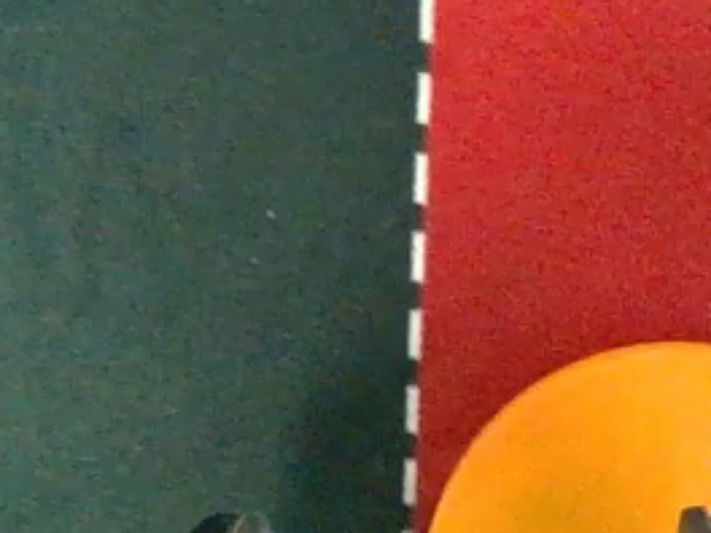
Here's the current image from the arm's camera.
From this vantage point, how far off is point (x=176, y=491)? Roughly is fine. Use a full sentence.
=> Point (x=176, y=491) is at a depth of 4 inches.
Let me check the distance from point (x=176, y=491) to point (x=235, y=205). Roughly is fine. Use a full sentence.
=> The straight-line distance between point (x=176, y=491) and point (x=235, y=205) is 1 inch.
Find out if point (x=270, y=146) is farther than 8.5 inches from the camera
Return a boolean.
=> False
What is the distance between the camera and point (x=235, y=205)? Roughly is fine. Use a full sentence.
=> Relative to the camera, point (x=235, y=205) sits at a depth of 4 inches.
